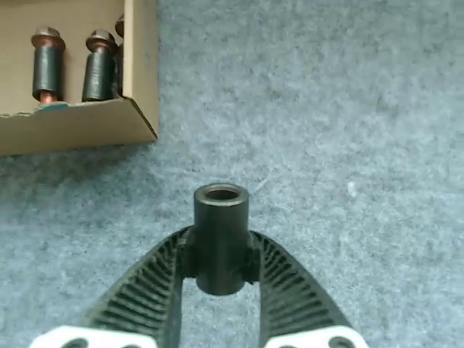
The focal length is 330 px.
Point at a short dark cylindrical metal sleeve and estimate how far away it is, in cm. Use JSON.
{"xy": [220, 230], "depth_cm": 10.5}
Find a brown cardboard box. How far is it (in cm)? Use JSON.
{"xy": [73, 123], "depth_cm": 18.4}
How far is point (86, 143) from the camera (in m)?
0.209
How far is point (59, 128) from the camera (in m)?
0.187
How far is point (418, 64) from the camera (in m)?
0.223
